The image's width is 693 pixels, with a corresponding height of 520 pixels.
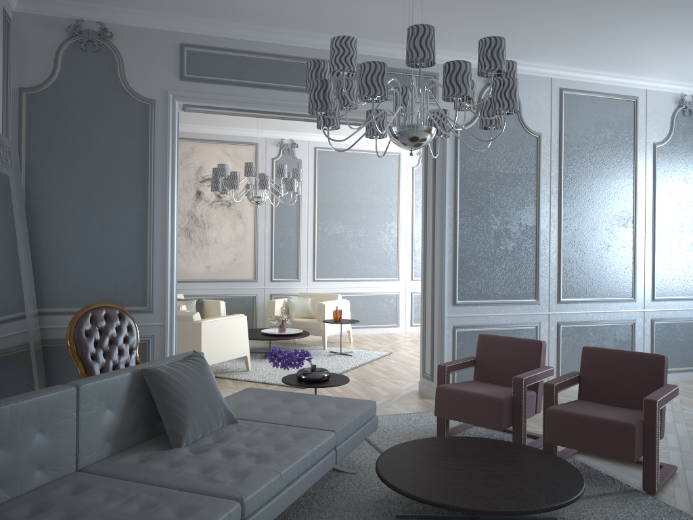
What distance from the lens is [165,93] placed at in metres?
4.08

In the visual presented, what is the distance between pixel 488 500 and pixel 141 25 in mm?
3575

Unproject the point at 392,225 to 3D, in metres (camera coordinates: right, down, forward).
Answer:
(0.66, -0.35, 8.58)

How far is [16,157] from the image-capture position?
364 centimetres

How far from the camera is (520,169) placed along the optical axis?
16.4 ft

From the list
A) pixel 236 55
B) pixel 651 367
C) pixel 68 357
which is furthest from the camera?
pixel 236 55

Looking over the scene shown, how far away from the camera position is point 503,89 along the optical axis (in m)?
2.58

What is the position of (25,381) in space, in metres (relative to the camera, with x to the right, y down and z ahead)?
(-1.75, 0.72, 3.26)

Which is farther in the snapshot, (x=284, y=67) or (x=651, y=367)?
(x=284, y=67)

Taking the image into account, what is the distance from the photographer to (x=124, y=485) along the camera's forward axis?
6.68 ft

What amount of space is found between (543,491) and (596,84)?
4.01 meters

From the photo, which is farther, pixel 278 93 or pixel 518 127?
pixel 518 127

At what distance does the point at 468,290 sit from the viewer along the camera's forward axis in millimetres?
4842

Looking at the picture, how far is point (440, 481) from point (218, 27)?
3291 mm

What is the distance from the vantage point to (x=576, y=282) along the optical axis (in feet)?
17.0

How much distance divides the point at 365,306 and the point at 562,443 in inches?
214

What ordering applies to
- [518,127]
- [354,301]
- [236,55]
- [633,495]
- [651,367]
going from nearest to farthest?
1. [633,495]
2. [651,367]
3. [236,55]
4. [518,127]
5. [354,301]

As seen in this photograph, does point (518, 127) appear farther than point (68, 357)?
Yes

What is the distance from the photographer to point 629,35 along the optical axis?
432 cm

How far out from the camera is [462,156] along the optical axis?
482 centimetres

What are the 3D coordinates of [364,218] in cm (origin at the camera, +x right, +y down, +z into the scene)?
(25, -44, 844)

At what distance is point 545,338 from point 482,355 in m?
1.36

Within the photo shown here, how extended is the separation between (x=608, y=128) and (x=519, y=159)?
0.97 m
